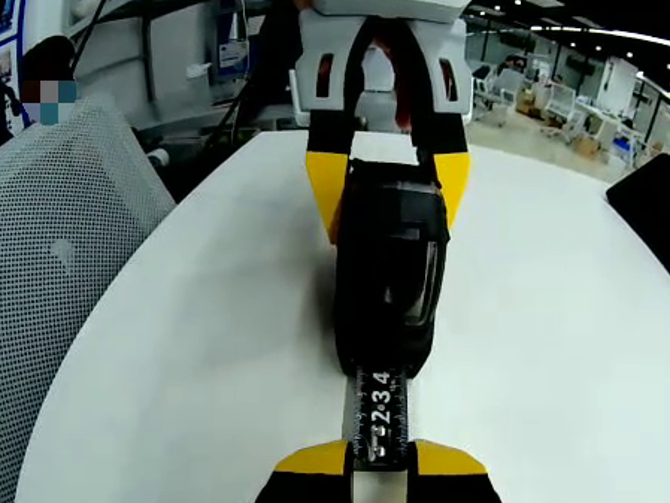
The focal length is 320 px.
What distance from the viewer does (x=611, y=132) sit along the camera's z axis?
2.808m

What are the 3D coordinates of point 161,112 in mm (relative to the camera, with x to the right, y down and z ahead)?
(-834, -665, 1234)

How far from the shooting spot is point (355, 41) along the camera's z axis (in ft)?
0.459

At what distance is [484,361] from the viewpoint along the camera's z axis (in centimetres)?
15.4

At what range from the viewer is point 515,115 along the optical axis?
384.0 cm

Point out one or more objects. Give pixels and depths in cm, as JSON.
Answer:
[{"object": "blade", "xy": [378, 418], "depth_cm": 11.8}]

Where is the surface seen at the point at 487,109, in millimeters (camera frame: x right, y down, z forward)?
(1997, -2021, 3683)

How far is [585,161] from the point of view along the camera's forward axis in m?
2.757

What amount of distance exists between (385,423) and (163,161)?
137.3 cm

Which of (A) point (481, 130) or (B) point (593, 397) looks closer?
(B) point (593, 397)

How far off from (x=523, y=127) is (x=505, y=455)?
453.4cm

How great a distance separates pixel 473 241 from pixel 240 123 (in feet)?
3.125

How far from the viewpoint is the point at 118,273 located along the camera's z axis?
0.720 ft

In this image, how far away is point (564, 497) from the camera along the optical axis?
0.085 m

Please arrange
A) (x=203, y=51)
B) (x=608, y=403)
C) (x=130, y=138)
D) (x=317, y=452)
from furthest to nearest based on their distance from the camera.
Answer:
(x=203, y=51)
(x=130, y=138)
(x=608, y=403)
(x=317, y=452)

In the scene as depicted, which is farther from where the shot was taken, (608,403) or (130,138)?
(130,138)

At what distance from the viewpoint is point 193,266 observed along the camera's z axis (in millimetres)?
224

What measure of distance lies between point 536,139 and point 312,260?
402.2 cm
